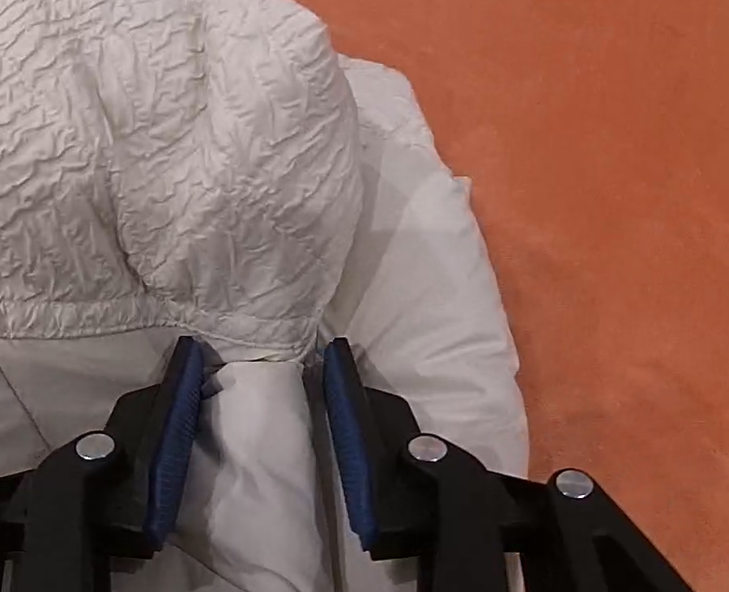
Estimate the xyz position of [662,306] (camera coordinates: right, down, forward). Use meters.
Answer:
(0.131, 0.009, 0.189)

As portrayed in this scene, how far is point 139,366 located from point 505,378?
91 millimetres

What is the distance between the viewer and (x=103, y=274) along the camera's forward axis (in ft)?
0.326

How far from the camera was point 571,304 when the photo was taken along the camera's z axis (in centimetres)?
18.8

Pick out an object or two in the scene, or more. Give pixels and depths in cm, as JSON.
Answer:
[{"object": "plush orange blanket", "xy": [629, 124], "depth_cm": 24.4}]

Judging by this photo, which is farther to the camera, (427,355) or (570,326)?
(570,326)

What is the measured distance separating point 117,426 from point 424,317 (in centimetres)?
8.4

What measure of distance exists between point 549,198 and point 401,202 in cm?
10.0

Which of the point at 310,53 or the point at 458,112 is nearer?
the point at 310,53

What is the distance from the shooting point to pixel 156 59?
0.327 feet

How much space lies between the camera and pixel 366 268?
141mm

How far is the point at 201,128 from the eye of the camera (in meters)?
0.102

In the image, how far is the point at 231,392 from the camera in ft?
0.374

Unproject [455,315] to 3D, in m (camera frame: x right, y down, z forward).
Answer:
(0.025, 0.006, 0.137)

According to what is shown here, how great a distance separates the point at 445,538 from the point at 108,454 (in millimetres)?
54

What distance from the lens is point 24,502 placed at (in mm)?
62

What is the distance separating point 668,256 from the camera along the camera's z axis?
0.202 metres

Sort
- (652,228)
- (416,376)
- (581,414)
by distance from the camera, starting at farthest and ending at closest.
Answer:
(652,228) > (581,414) > (416,376)
